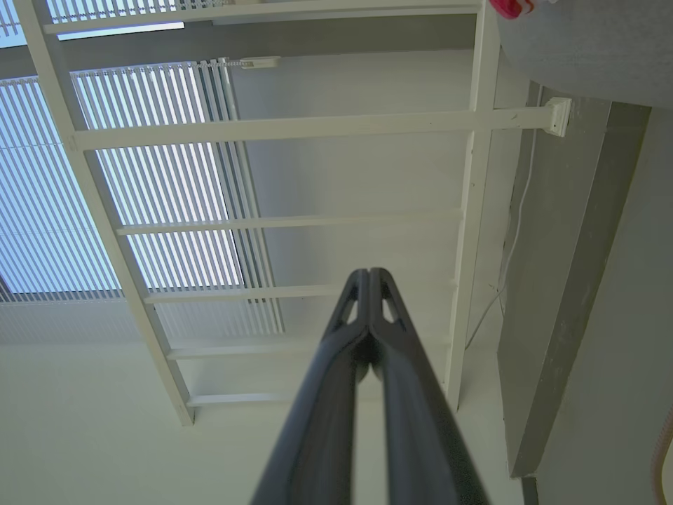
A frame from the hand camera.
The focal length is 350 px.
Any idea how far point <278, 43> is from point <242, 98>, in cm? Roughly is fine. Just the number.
18
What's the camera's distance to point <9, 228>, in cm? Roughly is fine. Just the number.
111
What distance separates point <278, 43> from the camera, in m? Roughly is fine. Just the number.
0.79
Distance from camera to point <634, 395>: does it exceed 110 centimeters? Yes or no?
No.
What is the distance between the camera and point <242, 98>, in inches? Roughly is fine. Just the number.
36
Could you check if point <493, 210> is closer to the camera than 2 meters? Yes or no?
Yes.
